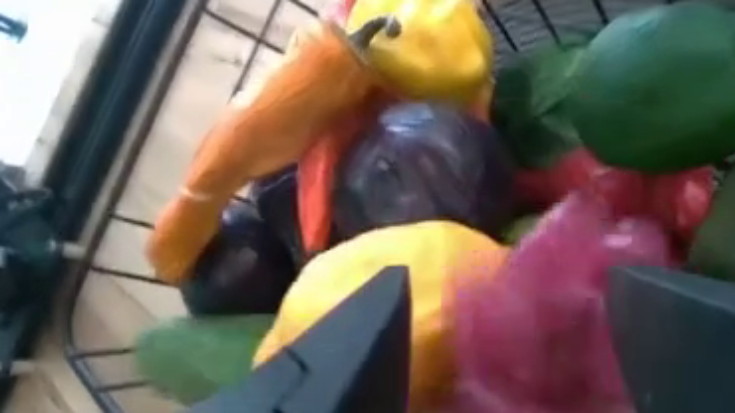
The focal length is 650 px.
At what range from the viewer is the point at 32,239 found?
585mm

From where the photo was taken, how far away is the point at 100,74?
2.003 ft

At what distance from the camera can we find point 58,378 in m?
0.553

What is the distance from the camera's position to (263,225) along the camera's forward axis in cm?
29.1

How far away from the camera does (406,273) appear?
0.102m

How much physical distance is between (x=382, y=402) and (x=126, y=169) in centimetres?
53.1

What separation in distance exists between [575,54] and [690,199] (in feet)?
0.222

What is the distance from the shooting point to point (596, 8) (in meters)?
0.298

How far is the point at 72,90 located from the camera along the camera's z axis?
681 millimetres

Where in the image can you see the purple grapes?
(551, 348)

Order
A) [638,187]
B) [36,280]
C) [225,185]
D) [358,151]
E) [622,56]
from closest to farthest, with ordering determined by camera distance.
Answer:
[622,56]
[638,187]
[358,151]
[225,185]
[36,280]

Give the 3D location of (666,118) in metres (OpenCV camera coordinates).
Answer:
(0.080, -0.024, 0.162)

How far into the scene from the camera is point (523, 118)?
24.5cm

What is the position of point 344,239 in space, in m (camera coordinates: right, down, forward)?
(-0.007, 0.012, 0.236)

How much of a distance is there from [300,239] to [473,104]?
8.9cm

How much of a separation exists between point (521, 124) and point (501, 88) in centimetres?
1.8

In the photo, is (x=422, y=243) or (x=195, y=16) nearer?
(x=422, y=243)

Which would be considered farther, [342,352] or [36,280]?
[36,280]
